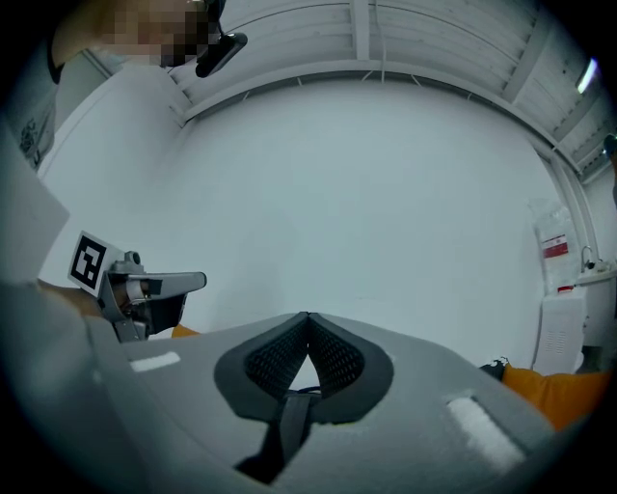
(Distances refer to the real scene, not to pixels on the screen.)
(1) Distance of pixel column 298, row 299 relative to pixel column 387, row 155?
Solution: Around 740mm.
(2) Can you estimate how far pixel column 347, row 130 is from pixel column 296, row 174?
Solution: Estimated: 395mm.
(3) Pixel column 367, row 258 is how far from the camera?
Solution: I'd say 489mm.
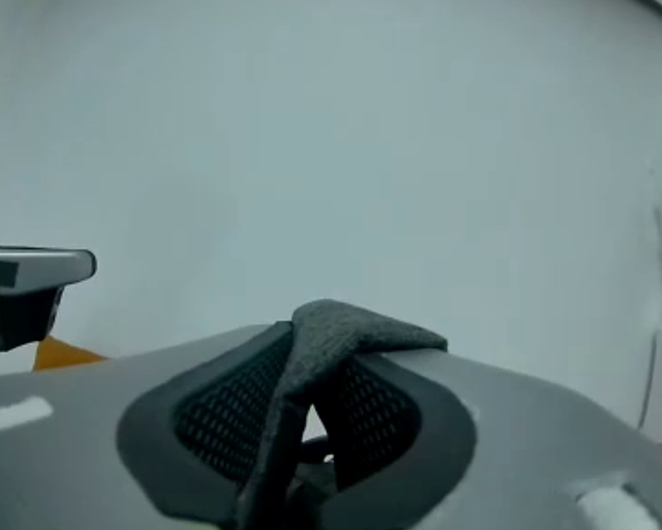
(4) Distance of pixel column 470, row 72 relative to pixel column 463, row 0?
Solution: Around 359mm.
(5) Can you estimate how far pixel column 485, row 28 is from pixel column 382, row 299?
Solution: Estimated: 968mm.
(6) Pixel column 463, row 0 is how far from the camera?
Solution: I'd say 675mm.
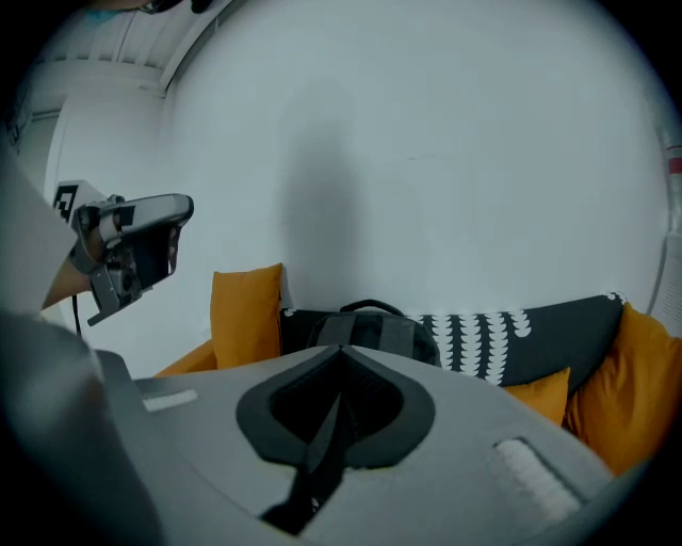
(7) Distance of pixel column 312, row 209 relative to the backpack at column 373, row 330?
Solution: Around 347mm.
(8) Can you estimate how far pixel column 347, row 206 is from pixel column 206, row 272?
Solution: Estimated: 917mm.
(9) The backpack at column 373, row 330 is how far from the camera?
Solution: I'd say 337mm.
